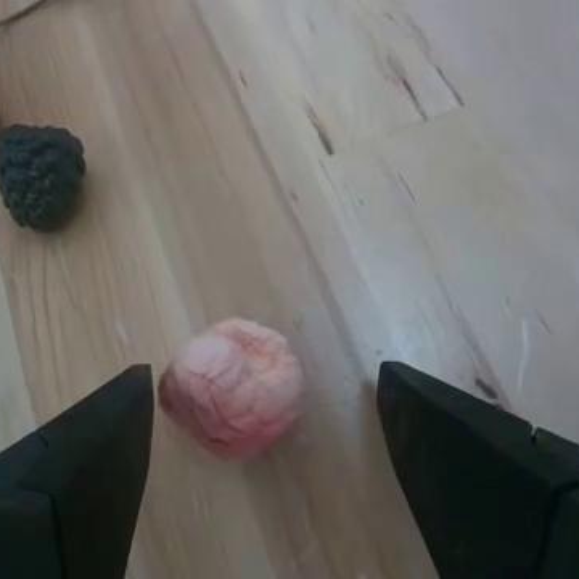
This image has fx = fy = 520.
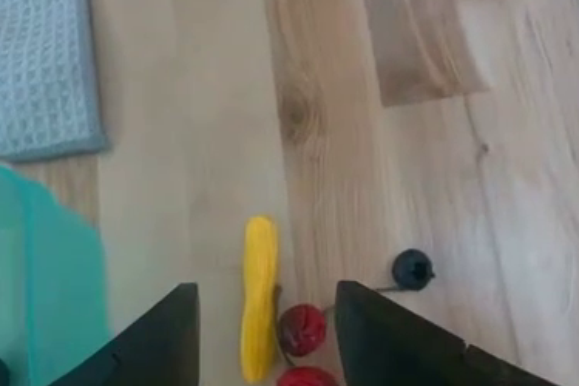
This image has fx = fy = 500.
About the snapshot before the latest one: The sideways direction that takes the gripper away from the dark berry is right.
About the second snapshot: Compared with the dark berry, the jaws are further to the left in the image.
